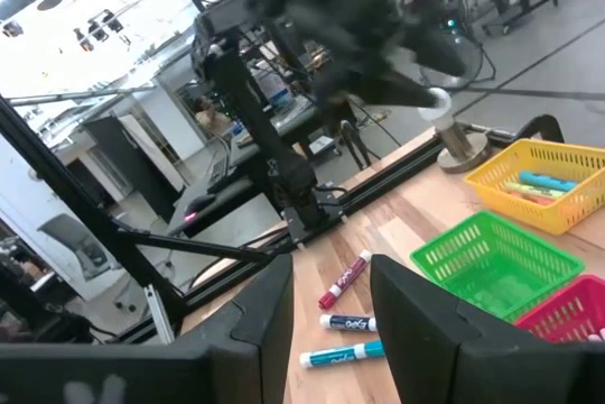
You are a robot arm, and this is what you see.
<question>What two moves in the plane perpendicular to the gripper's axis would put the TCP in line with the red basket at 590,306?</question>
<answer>23.9 centimeters right; 13.4 centimeters down</answer>
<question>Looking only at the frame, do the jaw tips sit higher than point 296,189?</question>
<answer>No</answer>
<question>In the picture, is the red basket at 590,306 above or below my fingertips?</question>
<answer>Below</answer>
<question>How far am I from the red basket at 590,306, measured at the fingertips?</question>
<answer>31.7 centimeters</answer>
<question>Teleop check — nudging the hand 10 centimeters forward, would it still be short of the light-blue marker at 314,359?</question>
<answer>Yes</answer>
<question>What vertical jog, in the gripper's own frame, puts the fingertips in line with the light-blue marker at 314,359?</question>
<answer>28.8 centimeters down</answer>
